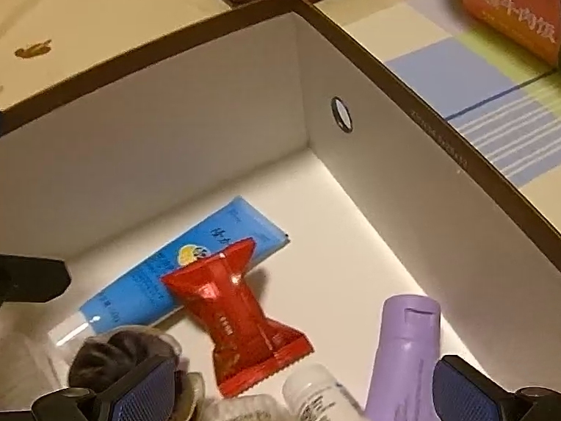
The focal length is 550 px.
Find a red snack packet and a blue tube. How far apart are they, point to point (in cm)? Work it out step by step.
Red snack packet: pixel (238, 312), depth ≈ 25.8 cm
Blue tube: pixel (143, 287), depth ≈ 27.8 cm
Difference in the image plane ≈ 5.2 cm
Depth difference = 27.8 − 25.8 = 2.0 cm
Straight-line distance = √(difference in the image plane² + depth difference²) = √(5.2² + 2.0²) = 5.6 cm
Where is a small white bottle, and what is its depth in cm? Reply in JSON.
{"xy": [330, 419], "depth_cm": 21.5}
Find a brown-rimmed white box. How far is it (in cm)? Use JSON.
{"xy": [520, 208], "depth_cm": 17.4}
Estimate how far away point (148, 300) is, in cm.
27.4
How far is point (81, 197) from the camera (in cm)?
28.9
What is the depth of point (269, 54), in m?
0.283
